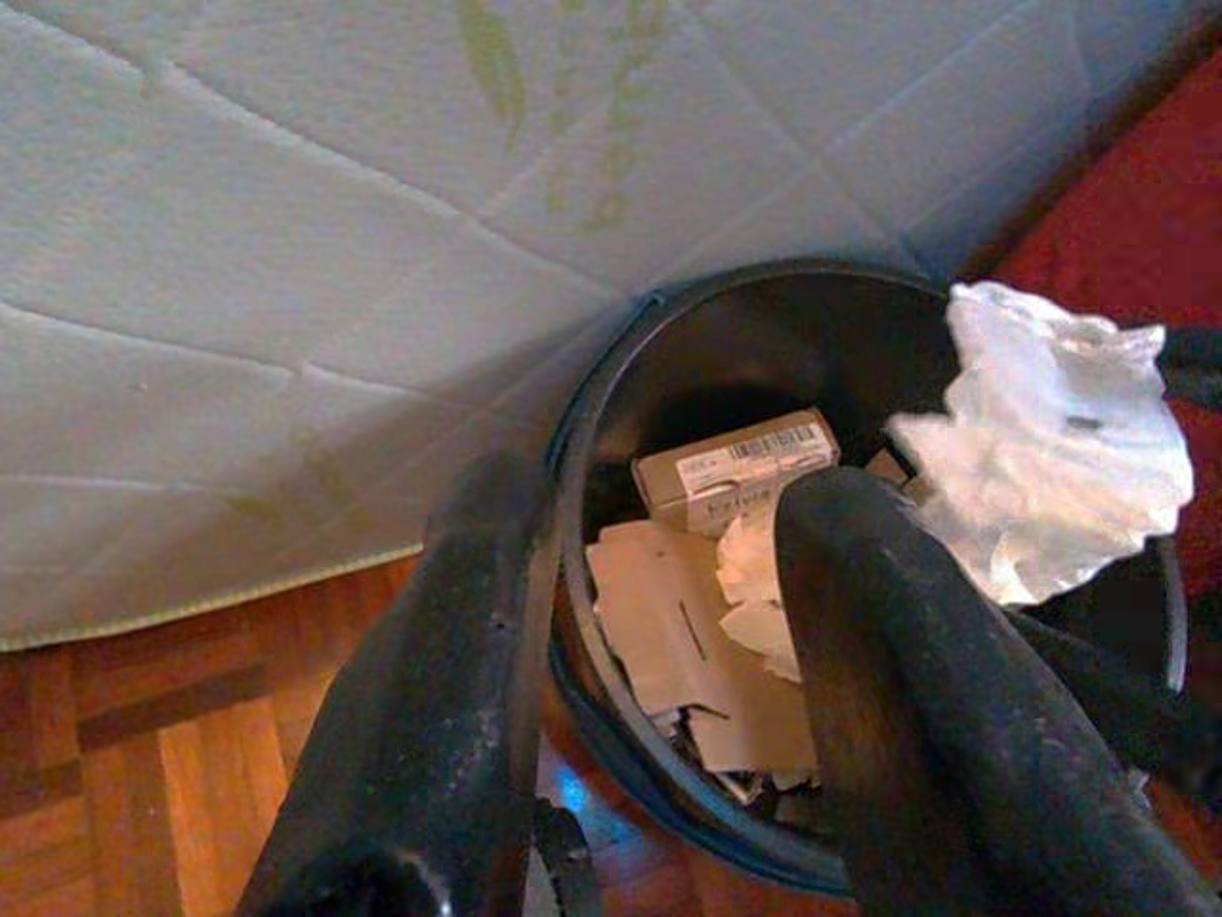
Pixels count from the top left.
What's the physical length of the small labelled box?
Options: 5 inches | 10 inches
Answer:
5 inches
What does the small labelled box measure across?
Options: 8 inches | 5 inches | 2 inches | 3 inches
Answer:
2 inches
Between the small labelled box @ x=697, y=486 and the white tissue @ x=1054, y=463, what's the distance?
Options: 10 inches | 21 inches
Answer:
10 inches
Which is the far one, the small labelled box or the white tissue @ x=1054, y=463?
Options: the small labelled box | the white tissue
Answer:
the small labelled box
